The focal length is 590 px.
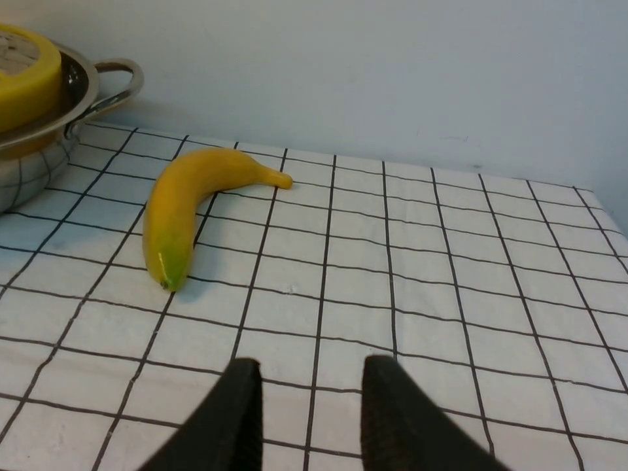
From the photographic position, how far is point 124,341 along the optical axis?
0.34m

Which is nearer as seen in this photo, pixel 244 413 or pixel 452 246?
pixel 244 413

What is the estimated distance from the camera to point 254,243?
44.0 centimetres

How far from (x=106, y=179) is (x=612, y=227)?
43.6 cm

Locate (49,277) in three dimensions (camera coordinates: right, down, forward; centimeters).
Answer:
(-17.0, 2.7, 37.6)

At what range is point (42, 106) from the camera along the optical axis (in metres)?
0.42

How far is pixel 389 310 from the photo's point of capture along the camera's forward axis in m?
0.40

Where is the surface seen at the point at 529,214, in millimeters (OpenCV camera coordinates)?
(190, -18, 533)

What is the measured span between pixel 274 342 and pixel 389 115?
0.29 meters

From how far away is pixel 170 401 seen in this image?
1.016 ft

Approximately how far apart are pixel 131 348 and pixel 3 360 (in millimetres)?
67

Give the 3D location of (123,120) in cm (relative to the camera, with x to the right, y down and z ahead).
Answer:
(-18.6, -11.3, 57.8)

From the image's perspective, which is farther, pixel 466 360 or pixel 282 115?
pixel 282 115

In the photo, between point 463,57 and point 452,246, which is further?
point 463,57

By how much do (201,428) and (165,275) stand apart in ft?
0.96

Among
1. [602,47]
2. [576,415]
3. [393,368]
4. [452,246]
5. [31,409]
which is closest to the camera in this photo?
[393,368]

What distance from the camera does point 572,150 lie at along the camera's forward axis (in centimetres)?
57.7

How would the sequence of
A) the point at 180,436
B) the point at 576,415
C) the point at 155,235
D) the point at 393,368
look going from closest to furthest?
the point at 180,436, the point at 393,368, the point at 576,415, the point at 155,235

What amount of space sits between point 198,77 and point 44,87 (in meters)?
0.16

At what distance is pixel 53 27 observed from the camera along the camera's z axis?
0.53 m

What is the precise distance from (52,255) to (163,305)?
3.58 inches

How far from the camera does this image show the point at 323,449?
298 millimetres

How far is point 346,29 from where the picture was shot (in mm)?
521
